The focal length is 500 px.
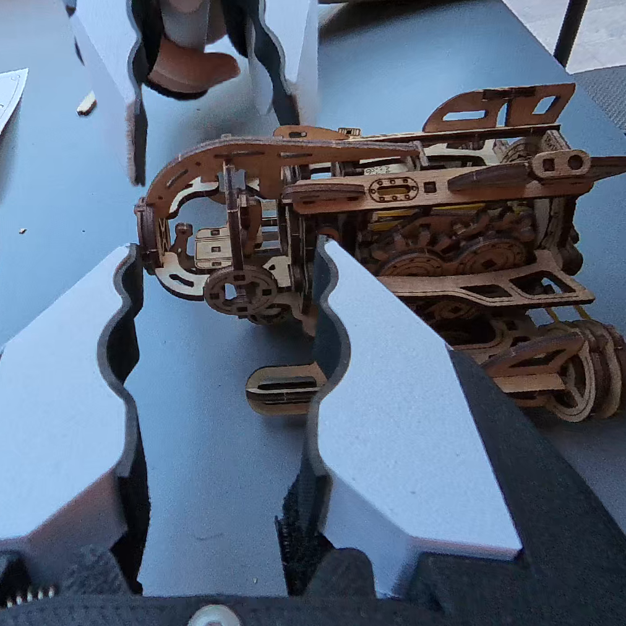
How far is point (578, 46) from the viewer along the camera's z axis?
1610 millimetres

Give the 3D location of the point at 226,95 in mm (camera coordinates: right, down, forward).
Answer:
(-56, -136, 301)

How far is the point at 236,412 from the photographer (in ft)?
0.612

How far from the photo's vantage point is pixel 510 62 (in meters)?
0.310

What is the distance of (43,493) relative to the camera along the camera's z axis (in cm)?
6.4

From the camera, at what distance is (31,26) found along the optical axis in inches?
14.34

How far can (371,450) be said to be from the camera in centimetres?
7.7

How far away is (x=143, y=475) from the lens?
0.141m

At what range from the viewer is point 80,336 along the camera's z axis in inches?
3.58

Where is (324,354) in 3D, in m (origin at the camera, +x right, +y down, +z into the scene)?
(0.001, 0.009, 0.110)

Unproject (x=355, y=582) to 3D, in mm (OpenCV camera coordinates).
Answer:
(4, 31, 61)

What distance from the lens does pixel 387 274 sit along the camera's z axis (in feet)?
0.512
